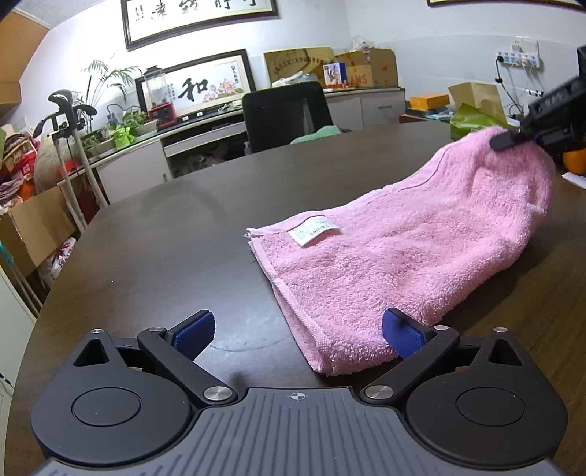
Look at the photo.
Question: Ranking the spot at (x=200, y=115) and the spot at (x=297, y=65) by distance from the camera, which comes out farther? Tell me briefly.
Answer: The spot at (x=297, y=65) is the farther one.

Question: Is the spot at (x=184, y=199) less than 60 cm out from the lens?
Answer: yes

Question: In this picture, how far from the camera is the spot at (x=262, y=28) in centimetres? A rough figure will do. Tell me briefly.
Answer: Roughly 159 cm from the viewpoint.

Question: Estimate depth: the spot at (x=407, y=168). (in centimetres) A rough figure will do. Tell me briefly.
Answer: Estimated at 38 cm.

Question: how far away is the spot at (x=374, y=73) from the camera in this shot
(in centimetres) A rough figure will do. Tell me briefly.
Answer: About 158 cm.

Question: How far is the spot at (x=200, y=115) from the spot at (x=374, y=73) in centimetres? A rough figure will do. Tell me briefly.
Answer: 122 cm or so.

